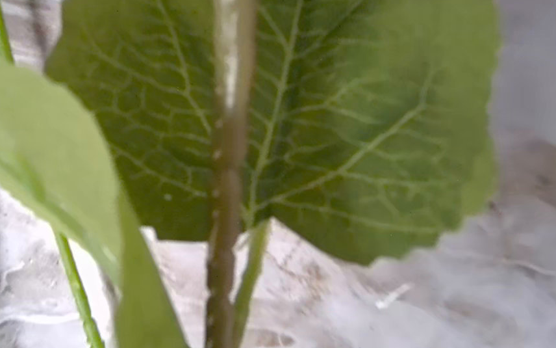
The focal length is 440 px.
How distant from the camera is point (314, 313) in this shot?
0.638ft

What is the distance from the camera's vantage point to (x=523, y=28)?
0.174 m

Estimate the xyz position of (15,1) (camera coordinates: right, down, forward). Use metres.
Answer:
(-0.098, -0.060, 0.151)

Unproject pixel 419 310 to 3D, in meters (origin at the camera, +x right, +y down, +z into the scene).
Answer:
(0.059, 0.055, 0.199)

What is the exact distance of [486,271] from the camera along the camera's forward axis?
198mm

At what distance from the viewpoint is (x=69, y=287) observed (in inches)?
7.06

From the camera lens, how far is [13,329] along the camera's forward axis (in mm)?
182

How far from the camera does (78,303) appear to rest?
165mm

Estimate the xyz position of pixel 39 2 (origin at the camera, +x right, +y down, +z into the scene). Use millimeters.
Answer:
(-89, -59, 151)

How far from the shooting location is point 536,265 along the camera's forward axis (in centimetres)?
19.9

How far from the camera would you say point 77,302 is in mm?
165

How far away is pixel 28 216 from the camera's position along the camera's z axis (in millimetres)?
170

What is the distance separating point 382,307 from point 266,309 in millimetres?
50

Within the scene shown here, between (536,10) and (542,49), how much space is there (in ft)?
0.044
